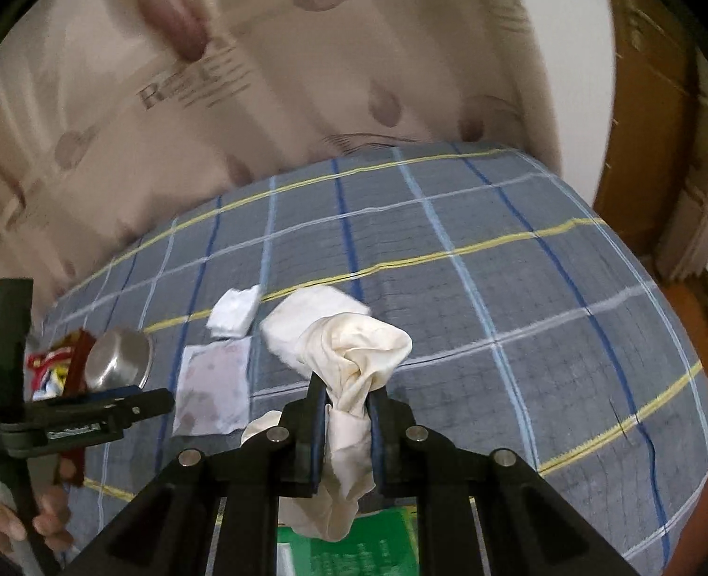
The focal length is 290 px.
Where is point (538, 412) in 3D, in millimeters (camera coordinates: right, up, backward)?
(133, -87, -162)

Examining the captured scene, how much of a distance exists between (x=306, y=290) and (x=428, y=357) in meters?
0.119

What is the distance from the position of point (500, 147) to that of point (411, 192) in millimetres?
231

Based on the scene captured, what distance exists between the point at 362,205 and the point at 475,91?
1.016 feet

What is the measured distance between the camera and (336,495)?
0.086 metres

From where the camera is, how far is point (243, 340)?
0.257 metres

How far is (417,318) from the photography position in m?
0.243

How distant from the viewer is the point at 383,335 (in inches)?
4.63

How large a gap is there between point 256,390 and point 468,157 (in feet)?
1.463

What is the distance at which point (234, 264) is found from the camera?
0.355 m

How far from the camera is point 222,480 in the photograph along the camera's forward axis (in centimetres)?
5.8

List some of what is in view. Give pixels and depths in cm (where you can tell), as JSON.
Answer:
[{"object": "green packet", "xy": [363, 554]}, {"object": "sheet", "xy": [213, 389], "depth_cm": 22.5}, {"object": "cream scrunchie", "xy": [358, 347], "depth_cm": 11.4}]

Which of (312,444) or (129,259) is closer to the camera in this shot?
(312,444)

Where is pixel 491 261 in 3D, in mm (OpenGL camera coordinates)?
(137, 27, -265)

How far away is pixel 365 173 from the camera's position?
424 millimetres

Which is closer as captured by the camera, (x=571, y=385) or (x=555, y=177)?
(x=571, y=385)

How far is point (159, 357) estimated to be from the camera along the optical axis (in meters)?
0.278

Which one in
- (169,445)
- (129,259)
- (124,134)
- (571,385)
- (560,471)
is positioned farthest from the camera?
(129,259)
